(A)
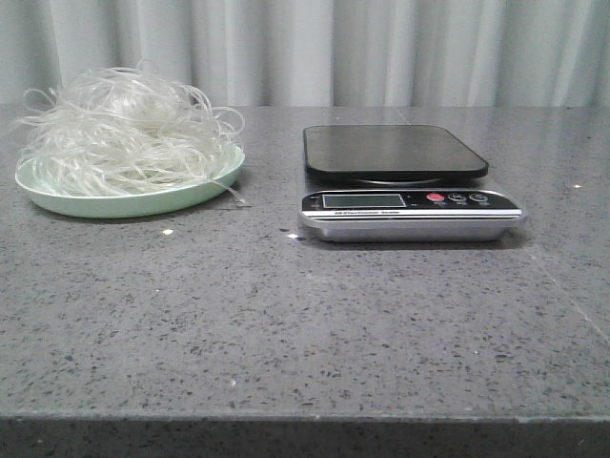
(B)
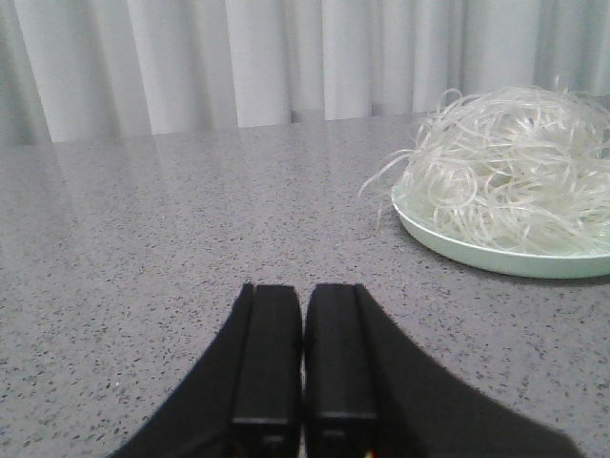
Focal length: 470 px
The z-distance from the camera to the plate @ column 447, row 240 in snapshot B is 28.7 centimeters.
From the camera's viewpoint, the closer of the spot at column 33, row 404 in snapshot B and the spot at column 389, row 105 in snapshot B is the spot at column 33, row 404 in snapshot B.
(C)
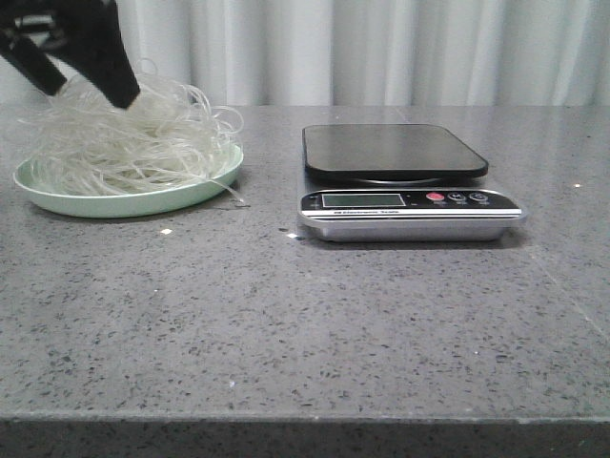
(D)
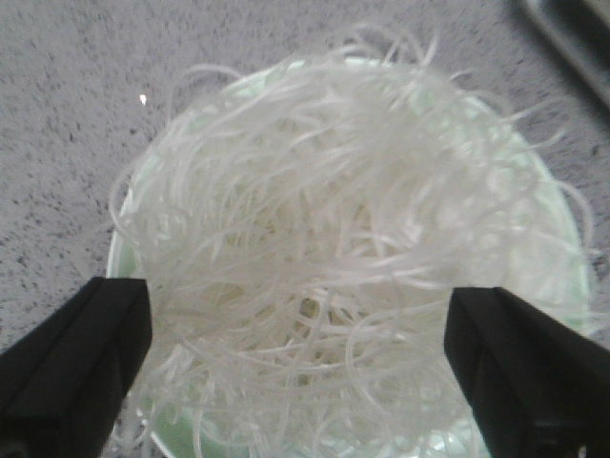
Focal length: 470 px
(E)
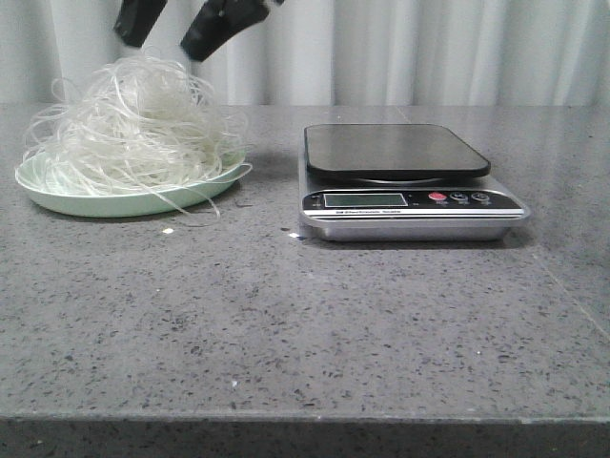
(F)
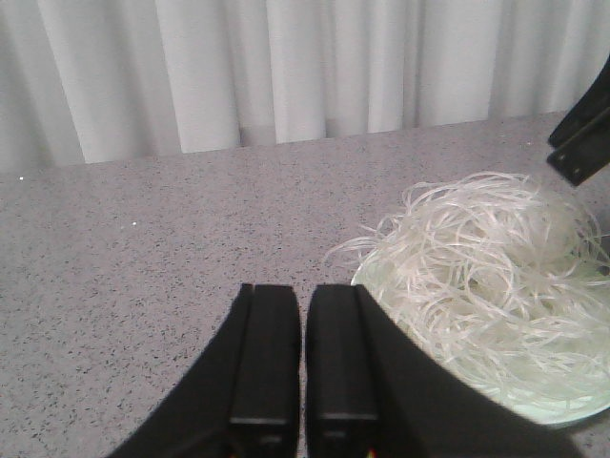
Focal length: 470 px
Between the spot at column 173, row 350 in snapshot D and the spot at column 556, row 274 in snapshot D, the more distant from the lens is the spot at column 556, row 274 in snapshot D.
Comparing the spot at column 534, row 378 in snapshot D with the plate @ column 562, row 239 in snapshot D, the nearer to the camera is the spot at column 534, row 378 in snapshot D.
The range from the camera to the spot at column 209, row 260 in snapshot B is 32.8 centimeters.
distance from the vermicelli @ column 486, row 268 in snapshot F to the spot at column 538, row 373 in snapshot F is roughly 6.5 centimeters
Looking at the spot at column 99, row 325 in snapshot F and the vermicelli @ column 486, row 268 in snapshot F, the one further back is the spot at column 99, row 325 in snapshot F.
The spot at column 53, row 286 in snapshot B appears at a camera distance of 31.4 centimeters.
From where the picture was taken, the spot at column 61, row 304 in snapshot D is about 19.5 centimeters away.
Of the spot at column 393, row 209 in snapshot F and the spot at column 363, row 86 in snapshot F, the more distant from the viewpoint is the spot at column 363, row 86 in snapshot F.
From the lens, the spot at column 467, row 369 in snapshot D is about 9.5 centimeters away.
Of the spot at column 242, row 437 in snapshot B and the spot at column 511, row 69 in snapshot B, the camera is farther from the spot at column 511, row 69 in snapshot B.
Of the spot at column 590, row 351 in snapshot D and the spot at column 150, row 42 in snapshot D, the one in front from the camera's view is the spot at column 590, row 351 in snapshot D.
